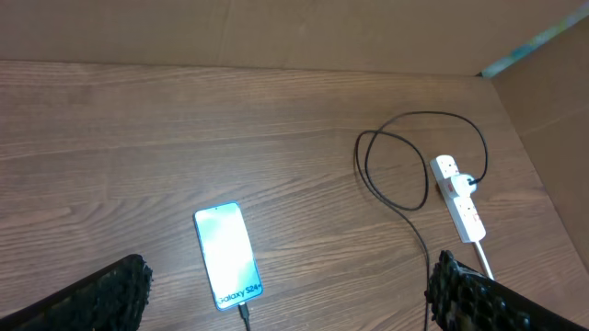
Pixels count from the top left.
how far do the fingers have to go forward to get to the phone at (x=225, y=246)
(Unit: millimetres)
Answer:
Something like 306 millimetres.
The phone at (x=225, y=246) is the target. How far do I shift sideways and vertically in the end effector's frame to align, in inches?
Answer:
Shift 4.4 inches left and 10.2 inches down.
